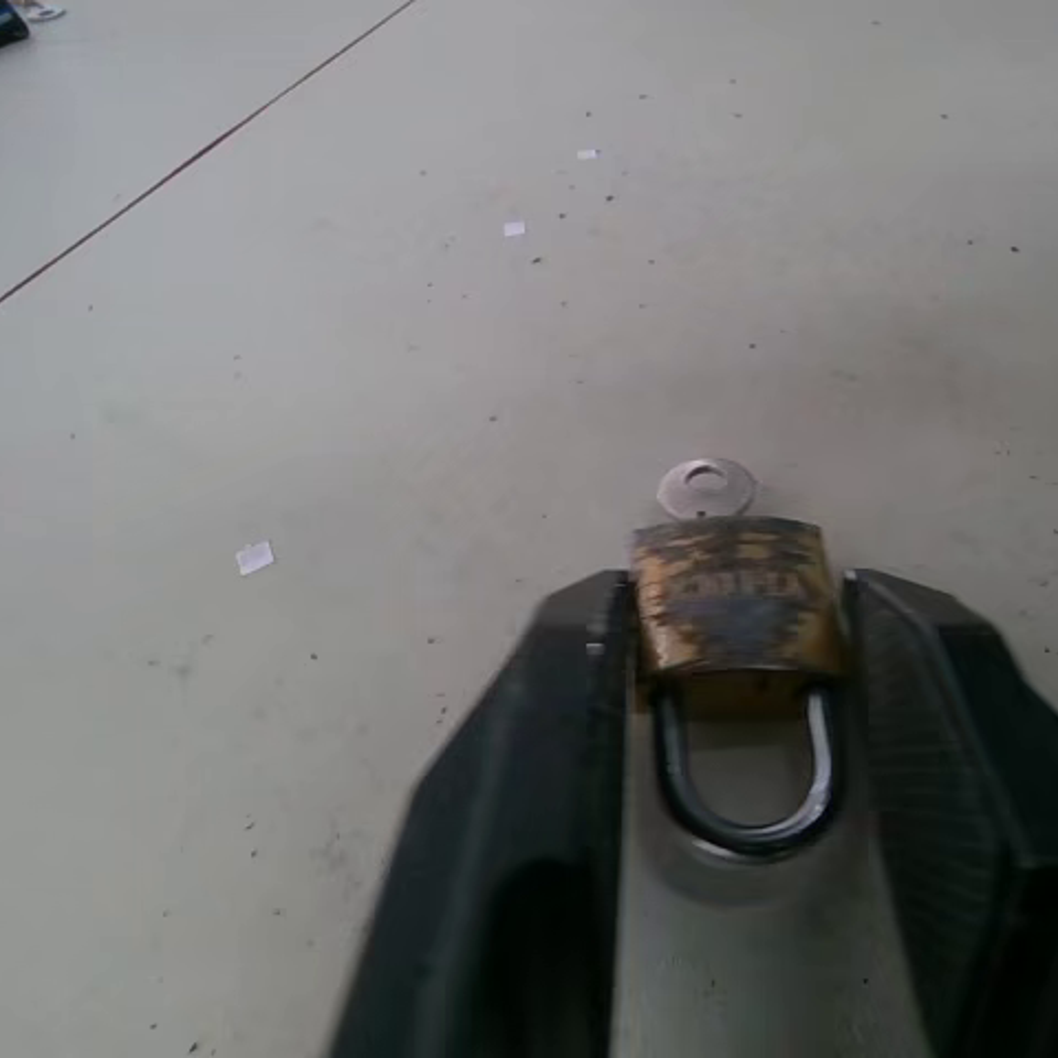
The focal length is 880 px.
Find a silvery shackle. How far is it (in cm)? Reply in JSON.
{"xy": [757, 818], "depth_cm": 9.0}
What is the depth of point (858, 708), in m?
0.091
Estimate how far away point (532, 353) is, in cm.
15.1
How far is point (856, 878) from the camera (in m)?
0.088
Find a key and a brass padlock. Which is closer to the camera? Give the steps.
Key: at (706, 488), depth: about 12.3 cm
Brass padlock: at (739, 598), depth: about 9.4 cm
Comparison: 9.4 < 12.3
Closer: brass padlock
